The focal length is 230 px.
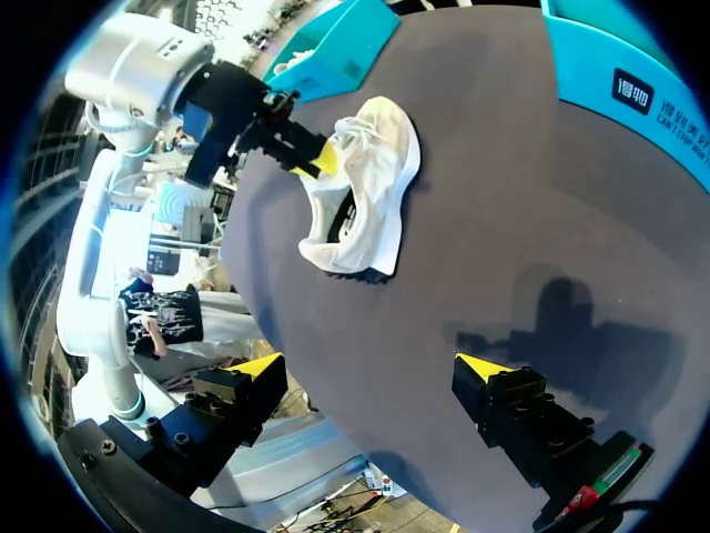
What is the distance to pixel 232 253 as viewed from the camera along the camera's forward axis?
76.0 cm

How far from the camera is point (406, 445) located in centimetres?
28.1

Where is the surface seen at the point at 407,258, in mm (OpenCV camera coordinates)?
(49, -20, 310)

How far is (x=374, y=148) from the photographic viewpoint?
0.865 ft

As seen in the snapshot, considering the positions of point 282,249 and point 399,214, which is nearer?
point 399,214

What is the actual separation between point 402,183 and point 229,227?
2.711 feet

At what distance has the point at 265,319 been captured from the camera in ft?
1.801

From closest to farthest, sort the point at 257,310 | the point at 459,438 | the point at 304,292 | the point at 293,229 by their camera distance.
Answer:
the point at 459,438
the point at 304,292
the point at 293,229
the point at 257,310

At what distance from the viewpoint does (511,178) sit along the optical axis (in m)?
0.224

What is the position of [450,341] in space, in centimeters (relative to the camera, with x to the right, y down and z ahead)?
(9.7, 8.3, 26.3)

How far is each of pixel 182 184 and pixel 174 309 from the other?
7.126 feet

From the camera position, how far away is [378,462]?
1.008 feet

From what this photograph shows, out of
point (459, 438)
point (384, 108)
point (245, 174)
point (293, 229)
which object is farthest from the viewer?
point (245, 174)

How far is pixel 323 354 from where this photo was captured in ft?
1.318

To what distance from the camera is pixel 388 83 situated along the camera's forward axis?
349mm

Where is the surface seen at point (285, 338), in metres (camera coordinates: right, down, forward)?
(-0.190, 0.146, 0.484)

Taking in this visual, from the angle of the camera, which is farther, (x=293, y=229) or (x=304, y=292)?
(x=293, y=229)

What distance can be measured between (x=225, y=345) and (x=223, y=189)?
7.197ft

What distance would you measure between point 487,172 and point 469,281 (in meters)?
0.137

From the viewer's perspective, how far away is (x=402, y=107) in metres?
0.328

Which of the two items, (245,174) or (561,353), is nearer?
(561,353)

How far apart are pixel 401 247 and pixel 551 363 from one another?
0.805ft

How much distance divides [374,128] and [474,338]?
0.968ft
